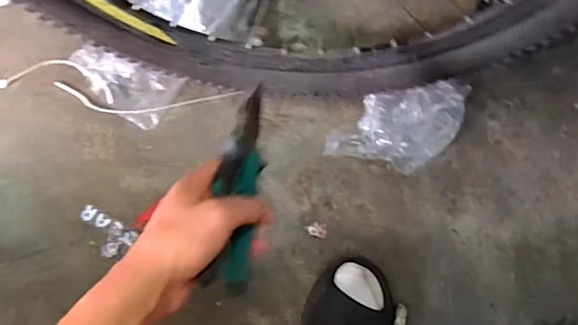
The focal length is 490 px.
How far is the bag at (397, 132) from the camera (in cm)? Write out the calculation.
Edge pixels: (328, 134), (457, 134)
Real size ≈ 17.6 cm
Size in the image = 457 - 328 = 129 px
Distance = focal length * real size / size in the image = 490 * 17.6 / 129 = 66.9 cm
